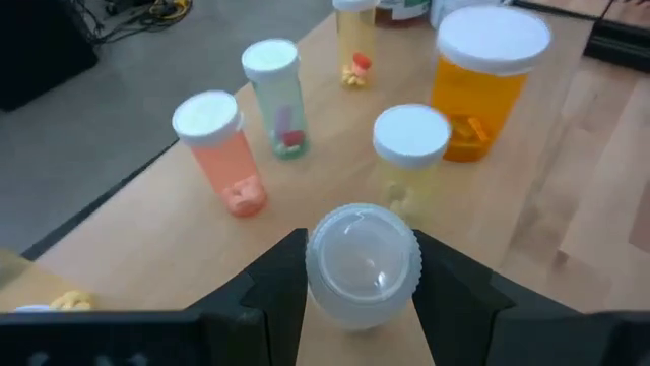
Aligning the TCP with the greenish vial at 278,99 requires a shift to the left.
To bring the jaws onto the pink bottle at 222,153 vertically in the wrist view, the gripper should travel two centimetres up.
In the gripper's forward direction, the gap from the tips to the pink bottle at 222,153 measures four centimetres.
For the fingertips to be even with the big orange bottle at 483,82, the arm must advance six centimetres.
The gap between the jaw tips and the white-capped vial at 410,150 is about four centimetres.
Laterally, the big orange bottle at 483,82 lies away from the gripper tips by six centimetres right.
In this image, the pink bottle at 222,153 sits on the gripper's left.
